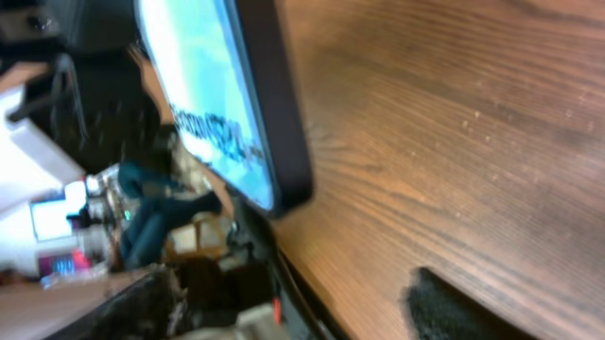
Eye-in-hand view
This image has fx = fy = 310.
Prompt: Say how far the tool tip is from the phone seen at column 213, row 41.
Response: 2.9 inches

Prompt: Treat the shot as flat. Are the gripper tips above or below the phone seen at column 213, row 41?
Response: below

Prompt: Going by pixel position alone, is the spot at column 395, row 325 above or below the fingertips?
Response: below

